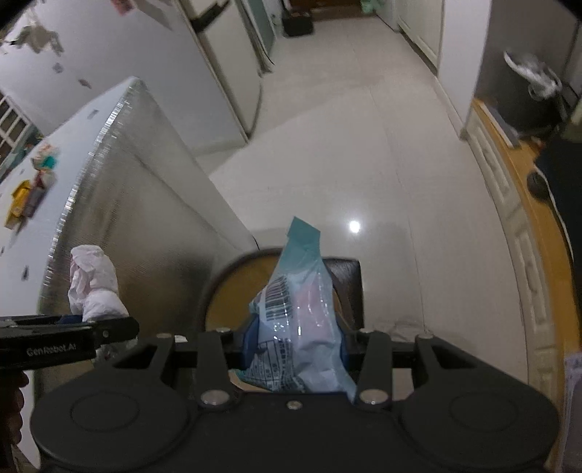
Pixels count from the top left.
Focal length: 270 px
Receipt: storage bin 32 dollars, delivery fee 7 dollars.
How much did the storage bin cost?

32 dollars

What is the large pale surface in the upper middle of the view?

The floor

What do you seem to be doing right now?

Picking up or disposing of trash

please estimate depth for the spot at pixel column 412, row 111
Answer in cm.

116.6

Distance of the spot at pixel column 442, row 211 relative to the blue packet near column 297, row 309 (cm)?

101.2

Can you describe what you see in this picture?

A black gripper holds a crumpled blue and white plastic packet above a pale floor, with a shiny counter on the left and a wooden-edged surface on the right.

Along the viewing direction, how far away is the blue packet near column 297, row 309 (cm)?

11.8

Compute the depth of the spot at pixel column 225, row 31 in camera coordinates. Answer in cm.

90.5

